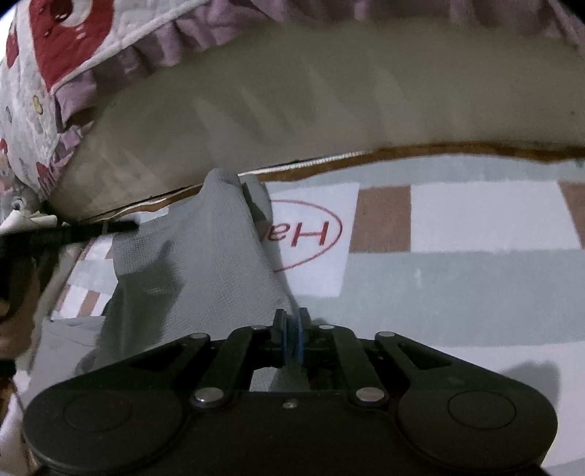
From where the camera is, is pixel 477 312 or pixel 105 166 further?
pixel 105 166

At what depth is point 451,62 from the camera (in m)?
0.139

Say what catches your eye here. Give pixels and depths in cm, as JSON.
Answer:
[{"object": "checked mat", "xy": [475, 277], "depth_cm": 13.7}]

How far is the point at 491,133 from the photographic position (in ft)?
0.568

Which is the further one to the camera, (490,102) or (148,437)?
(490,102)

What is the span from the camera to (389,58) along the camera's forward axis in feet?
0.521

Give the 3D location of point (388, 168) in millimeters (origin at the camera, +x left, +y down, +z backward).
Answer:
(-88, -76, -223)

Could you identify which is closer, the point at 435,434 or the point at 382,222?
the point at 435,434

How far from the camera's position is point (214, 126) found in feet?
0.897

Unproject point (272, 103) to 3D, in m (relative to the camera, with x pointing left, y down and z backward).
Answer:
(0.015, -0.143, -0.231)

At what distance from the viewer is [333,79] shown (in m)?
0.192

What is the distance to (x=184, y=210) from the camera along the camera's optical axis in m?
0.247

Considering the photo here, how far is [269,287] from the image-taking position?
0.574ft

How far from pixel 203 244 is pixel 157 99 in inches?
7.65

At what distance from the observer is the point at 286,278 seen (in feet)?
0.663

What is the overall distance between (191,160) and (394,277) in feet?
0.969

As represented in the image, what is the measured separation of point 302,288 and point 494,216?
0.491 ft

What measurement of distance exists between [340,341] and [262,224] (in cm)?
17.4
